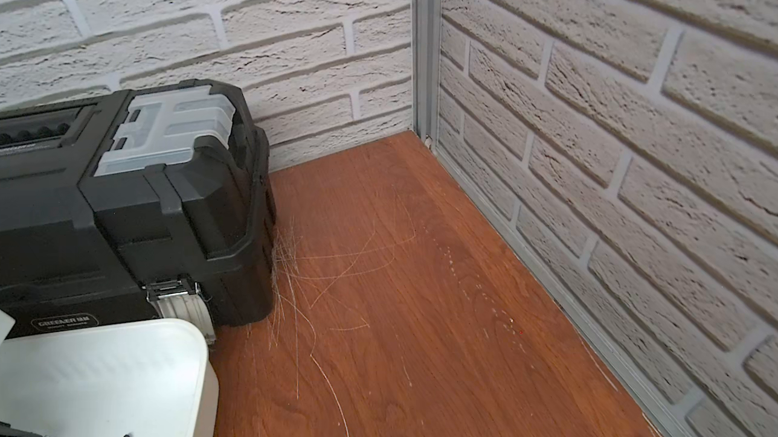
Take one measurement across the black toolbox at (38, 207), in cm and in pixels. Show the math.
Actual size ≈ 21.3 cm
Edge pixels: (34, 107), (45, 331)
Size in pixels = √((45 − 34)² + (331 − 107)²) = 224 px
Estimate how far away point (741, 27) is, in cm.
23.6
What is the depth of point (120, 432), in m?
0.372
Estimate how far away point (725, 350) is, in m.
0.308
